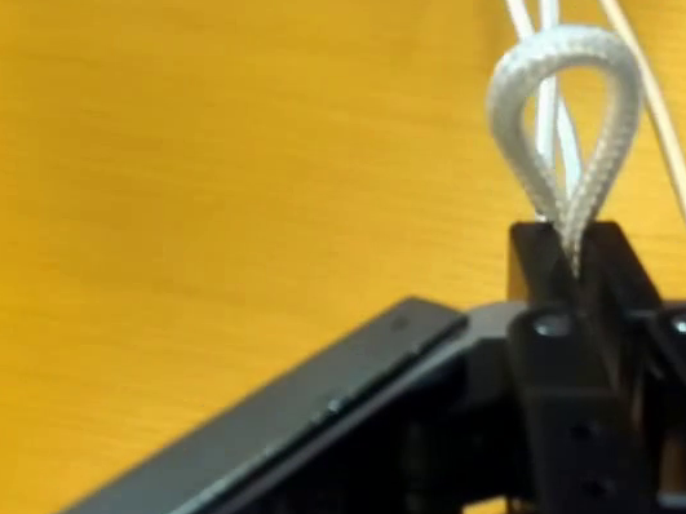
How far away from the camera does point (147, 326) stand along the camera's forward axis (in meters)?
0.412

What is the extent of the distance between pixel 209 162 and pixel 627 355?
279 millimetres

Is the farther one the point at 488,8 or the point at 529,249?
the point at 488,8

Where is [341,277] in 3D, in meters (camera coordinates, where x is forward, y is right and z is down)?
(0.395, 0.000, 0.008)

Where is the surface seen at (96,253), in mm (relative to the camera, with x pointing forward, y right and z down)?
(407, -103, -2)

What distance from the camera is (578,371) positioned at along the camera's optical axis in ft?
0.377

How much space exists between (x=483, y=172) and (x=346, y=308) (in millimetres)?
81

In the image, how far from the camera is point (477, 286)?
1.279ft

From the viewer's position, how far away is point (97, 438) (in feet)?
1.412

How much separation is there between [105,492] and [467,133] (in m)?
0.295

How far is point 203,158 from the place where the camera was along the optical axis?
0.391 metres

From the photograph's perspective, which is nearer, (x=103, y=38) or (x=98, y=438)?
(x=103, y=38)

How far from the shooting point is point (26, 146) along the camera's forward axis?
1.311 feet

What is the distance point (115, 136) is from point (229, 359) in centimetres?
10.5

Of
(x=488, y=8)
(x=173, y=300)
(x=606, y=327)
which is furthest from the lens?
(x=173, y=300)

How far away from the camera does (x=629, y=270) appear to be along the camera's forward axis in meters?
0.145

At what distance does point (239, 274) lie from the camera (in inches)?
15.78

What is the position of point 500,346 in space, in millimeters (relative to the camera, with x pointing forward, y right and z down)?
(130, 22, 12)

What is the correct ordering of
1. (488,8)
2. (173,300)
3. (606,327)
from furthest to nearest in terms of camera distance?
(173,300) → (488,8) → (606,327)

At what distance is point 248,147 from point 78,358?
12.0 cm

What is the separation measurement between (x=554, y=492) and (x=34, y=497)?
39.6 centimetres

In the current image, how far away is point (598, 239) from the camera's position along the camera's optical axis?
6.16 inches

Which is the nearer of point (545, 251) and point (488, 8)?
point (545, 251)
